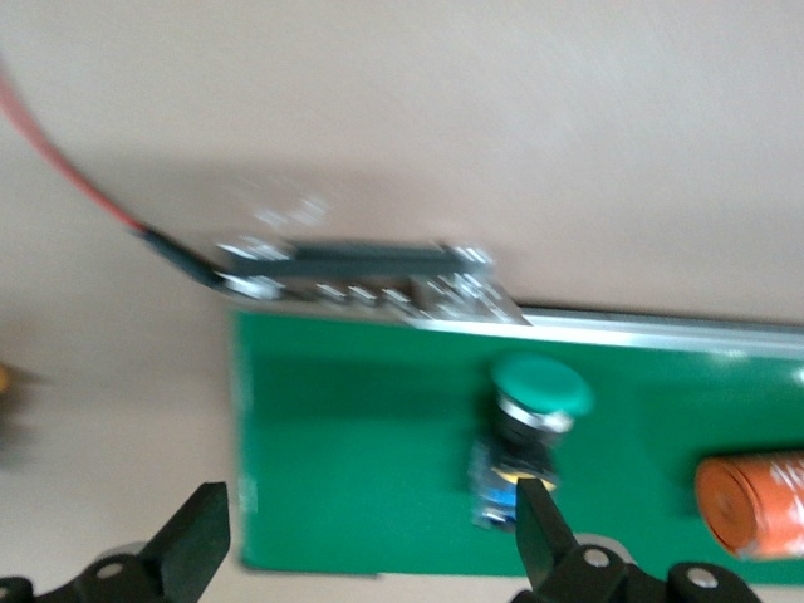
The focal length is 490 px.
Which way would a fan aimed from the orange cylinder near (749, 495) at the green button near (543, 383) push the air, left or right as seen by the camera?
=> left
Sliding a ruler held flat across the picture from its bottom edge upward, which of the green button near (543, 383) or the orange cylinder near (749, 495) does the ruler reach first?
=> the orange cylinder
If detections are sorted by top-left-origin y in ascending order, which comes first, the green button near (543, 383) or the orange cylinder near (749, 495)?
=> the green button
Would the claim 'the green button near (543, 383) sits to the left of the orange cylinder near (749, 495) from the camera's view' be a mistake?
=> no
